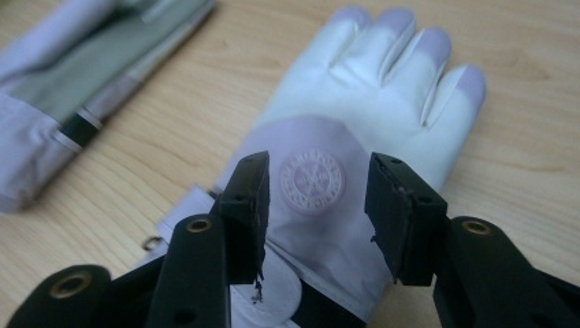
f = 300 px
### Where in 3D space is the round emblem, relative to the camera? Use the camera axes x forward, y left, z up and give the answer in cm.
(14.2, -1.0, -0.4)

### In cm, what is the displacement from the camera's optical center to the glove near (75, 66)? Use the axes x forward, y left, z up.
(20.6, 14.9, 6.8)

